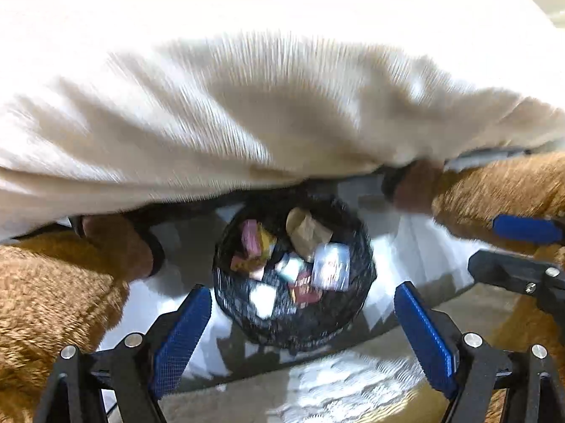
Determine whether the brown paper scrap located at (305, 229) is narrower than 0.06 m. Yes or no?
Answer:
No.
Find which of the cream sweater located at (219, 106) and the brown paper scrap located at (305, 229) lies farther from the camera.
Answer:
Probably the brown paper scrap.
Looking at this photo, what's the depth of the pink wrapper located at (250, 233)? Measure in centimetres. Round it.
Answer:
Somewhere near 45 cm.
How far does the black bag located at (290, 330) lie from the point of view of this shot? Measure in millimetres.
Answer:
That's 428 mm.
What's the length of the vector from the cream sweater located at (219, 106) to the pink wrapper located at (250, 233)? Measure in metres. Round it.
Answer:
My estimate is 0.37 m.
